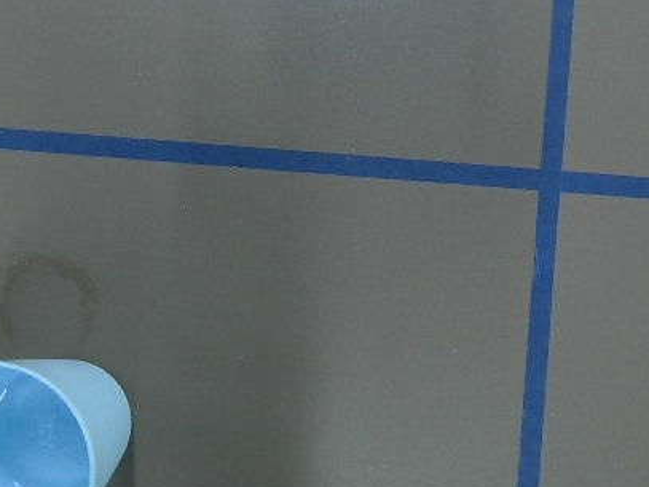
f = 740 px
The surface at (440, 334) appears at a camera distance of 34.4 centimeters.
The depth at the surface at (541, 163) is 34.4 centimeters.
The distance between the lens and the surface at (614, 385) is 34.3 centimeters.
The camera is separated from the surface at (61, 478) by 33.6 centimeters.
From the viewpoint of this photo, the surface at (58, 10) is 34.9 centimeters away.
The distance from the camera to the surface at (161, 334) is 34.7 centimeters.
The direct distance between the surface at (394, 3) and the surface at (61, 478) works out to 26.7 centimeters.
